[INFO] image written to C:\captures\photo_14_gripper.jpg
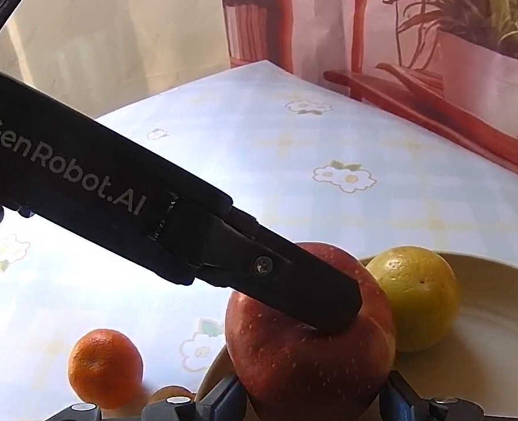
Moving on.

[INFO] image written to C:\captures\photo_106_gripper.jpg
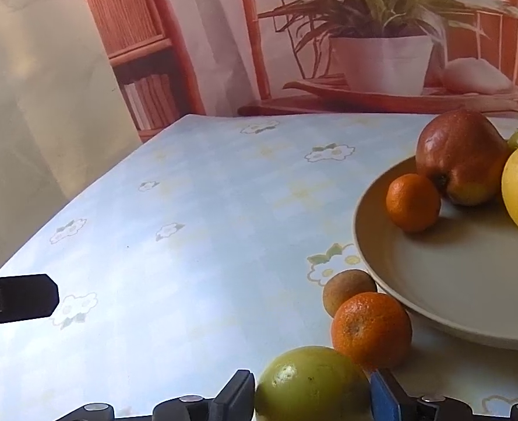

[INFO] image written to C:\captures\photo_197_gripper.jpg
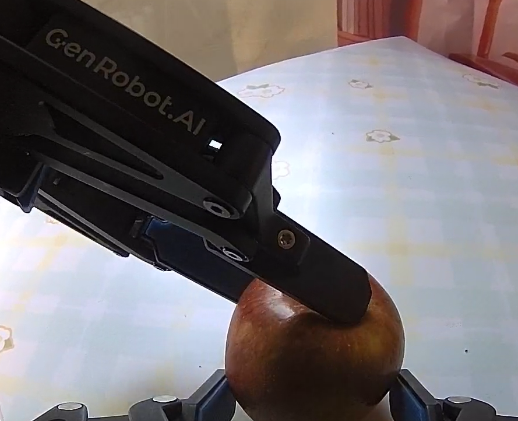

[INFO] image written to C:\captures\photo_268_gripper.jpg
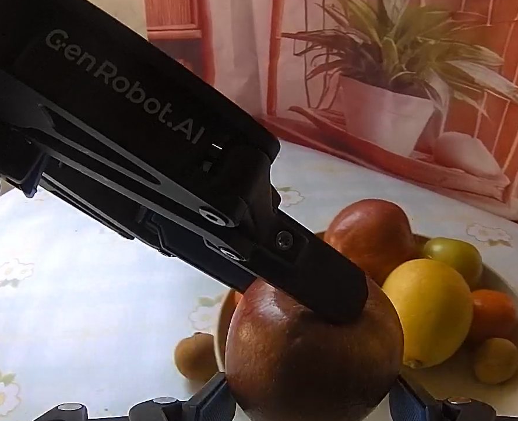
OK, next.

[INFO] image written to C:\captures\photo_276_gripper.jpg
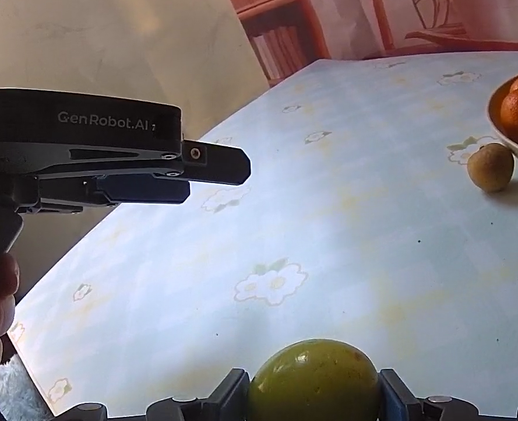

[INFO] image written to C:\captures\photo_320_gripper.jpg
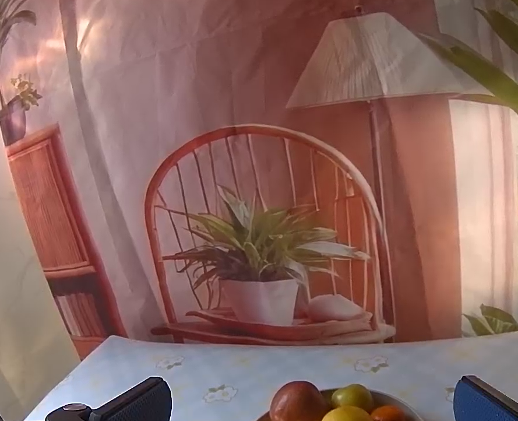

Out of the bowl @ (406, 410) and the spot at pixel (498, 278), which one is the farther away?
the spot at pixel (498, 278)
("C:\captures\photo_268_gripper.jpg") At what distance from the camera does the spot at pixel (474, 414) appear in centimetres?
~7.7 cm
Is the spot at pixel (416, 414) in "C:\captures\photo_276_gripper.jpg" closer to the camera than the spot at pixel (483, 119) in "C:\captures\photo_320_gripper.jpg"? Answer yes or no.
yes
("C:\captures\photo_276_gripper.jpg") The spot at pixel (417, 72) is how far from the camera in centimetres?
~45.5 cm
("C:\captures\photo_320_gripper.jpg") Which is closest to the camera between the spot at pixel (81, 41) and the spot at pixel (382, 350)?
the spot at pixel (382, 350)
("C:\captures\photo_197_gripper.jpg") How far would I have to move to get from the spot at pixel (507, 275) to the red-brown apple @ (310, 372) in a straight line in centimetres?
~15.8 cm
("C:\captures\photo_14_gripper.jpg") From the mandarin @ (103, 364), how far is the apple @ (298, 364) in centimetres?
~10.2 cm
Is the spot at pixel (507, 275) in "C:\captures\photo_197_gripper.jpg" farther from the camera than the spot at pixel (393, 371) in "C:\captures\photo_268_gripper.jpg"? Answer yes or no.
yes
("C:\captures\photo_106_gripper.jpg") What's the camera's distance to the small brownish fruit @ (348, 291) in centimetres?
~21.0 cm
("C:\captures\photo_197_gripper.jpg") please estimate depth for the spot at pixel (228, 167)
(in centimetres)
~8.1 cm
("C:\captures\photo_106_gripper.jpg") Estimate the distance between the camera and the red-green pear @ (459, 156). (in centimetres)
~24.5 cm
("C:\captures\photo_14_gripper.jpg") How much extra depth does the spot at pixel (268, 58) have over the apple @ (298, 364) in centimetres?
~57.5 cm
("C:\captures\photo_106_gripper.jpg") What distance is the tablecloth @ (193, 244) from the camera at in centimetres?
~33.6 cm
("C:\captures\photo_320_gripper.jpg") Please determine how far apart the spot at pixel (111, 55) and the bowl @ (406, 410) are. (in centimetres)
~67.6 cm
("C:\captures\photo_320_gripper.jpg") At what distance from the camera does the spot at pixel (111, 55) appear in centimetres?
~67.3 cm
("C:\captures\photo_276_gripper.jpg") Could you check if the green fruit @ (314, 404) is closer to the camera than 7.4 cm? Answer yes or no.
no
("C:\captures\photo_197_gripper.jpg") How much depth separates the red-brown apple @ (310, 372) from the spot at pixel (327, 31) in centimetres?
~87.9 cm
